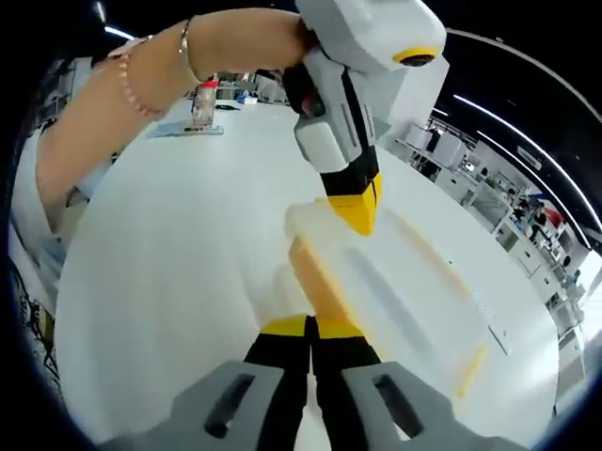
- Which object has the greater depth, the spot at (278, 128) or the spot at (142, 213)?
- the spot at (278, 128)
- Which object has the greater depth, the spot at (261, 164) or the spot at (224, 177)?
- the spot at (261, 164)
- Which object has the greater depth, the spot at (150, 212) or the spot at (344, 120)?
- the spot at (150, 212)
